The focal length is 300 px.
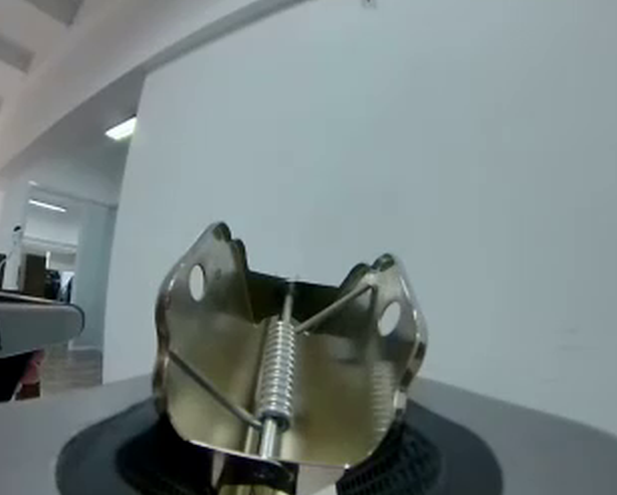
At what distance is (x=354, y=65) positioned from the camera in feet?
2.43

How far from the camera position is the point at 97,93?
4.295ft

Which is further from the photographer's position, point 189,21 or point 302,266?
point 189,21

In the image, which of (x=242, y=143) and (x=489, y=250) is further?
(x=242, y=143)

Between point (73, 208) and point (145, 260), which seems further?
point (73, 208)

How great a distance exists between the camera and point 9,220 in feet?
10.42

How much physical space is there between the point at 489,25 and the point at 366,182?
528 millimetres

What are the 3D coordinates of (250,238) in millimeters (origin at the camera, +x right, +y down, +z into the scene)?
(-155, -23, 798)

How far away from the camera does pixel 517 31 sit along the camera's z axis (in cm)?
56.5

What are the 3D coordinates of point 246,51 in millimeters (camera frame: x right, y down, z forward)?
(-213, -693, 928)

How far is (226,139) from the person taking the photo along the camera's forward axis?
2.930 ft

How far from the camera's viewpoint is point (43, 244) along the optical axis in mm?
4056

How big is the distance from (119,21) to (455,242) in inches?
89.11

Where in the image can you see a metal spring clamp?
(282, 365)

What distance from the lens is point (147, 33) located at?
1.19 metres

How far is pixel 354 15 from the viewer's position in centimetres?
76.2

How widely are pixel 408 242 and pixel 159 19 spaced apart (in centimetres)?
157.3

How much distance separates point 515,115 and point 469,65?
0.17m
